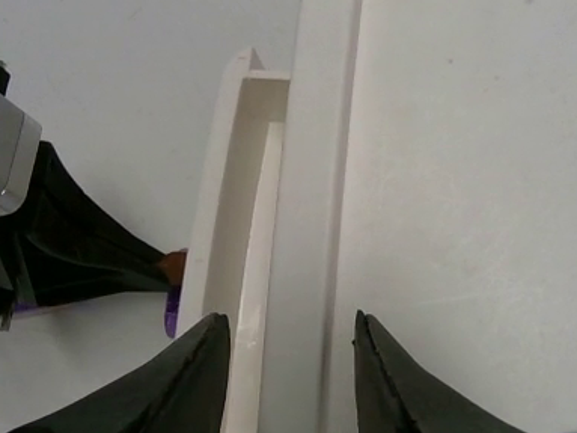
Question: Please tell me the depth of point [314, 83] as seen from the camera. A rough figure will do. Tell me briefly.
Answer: 15 centimeters.

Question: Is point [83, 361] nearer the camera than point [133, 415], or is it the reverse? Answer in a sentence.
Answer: The closer one is point [133, 415].

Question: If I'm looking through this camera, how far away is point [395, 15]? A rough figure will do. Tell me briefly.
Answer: Around 16 centimeters.

